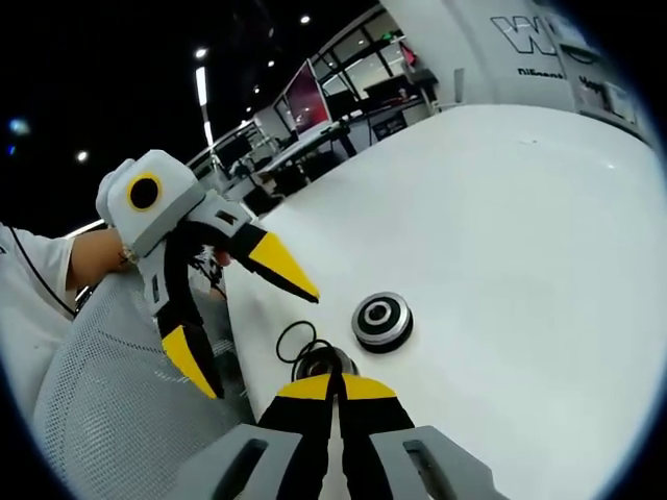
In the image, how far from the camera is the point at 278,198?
10.737 feet

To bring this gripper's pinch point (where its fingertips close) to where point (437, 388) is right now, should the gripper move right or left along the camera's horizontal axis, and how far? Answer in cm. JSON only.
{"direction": "right", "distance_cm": 5.6}

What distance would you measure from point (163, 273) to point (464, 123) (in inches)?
27.35

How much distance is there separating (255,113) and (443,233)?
519.2 centimetres

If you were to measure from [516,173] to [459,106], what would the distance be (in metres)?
0.758

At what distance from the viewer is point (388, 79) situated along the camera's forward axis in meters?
2.021

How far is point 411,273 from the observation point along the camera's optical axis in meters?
0.184

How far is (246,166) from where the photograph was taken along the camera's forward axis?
3.076m

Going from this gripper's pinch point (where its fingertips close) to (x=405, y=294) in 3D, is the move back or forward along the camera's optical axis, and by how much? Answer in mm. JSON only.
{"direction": "forward", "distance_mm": 46}

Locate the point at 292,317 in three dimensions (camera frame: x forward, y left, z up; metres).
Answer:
(0.215, 0.045, -0.054)

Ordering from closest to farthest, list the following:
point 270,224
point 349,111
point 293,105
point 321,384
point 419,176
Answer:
point 321,384 < point 419,176 < point 270,224 < point 293,105 < point 349,111

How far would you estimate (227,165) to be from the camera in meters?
2.729

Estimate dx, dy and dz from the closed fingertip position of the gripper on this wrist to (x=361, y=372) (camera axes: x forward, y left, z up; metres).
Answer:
(0.014, -0.013, -0.014)

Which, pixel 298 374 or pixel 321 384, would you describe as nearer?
pixel 321 384

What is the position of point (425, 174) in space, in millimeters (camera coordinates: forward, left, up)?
(305, -139, 140)

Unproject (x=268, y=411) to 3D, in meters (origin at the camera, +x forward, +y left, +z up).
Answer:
(0.066, 0.025, -0.055)

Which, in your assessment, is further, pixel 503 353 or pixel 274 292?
pixel 274 292

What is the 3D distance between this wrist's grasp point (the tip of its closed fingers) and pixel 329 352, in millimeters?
18

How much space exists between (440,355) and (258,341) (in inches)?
6.86

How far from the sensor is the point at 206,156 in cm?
374.4

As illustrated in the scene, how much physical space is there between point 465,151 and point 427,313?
0.331 meters

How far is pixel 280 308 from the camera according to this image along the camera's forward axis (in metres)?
0.234

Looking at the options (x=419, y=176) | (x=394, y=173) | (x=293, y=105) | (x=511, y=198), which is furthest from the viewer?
(x=293, y=105)

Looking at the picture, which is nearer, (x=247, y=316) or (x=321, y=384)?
(x=321, y=384)

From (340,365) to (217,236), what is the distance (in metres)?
0.122

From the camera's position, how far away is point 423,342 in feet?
0.442

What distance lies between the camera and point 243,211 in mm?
142
